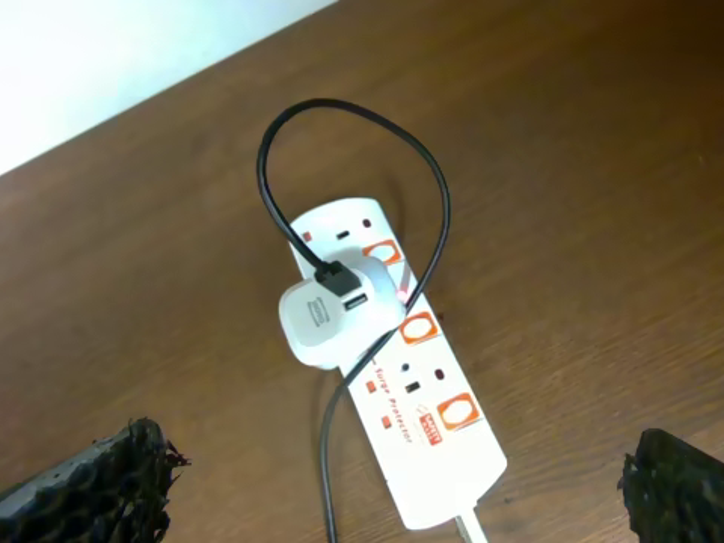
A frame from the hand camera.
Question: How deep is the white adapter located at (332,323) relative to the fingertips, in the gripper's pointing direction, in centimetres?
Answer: 16.1 centimetres.

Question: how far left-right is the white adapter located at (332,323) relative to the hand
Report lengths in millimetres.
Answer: Left 40 millimetres.

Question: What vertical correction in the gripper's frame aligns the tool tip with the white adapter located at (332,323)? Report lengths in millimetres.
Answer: Down 67 millimetres.

